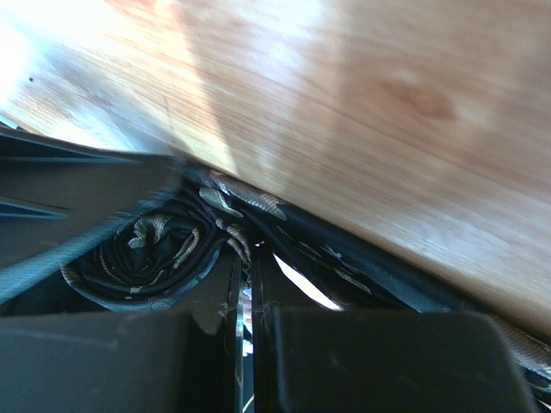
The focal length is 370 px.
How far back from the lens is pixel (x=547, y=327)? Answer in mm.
The camera is 87 millimetres from pixel (x=547, y=327).

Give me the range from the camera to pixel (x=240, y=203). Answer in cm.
11.9 centimetres from the camera.

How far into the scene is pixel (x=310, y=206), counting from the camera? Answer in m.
The camera is 0.101 metres from pixel (x=310, y=206).

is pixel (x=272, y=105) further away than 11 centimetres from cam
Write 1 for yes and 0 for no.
0

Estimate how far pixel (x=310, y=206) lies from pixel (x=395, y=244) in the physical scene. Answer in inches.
The distance is about 0.9 inches.

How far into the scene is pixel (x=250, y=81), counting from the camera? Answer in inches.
It's about 2.4 inches away.

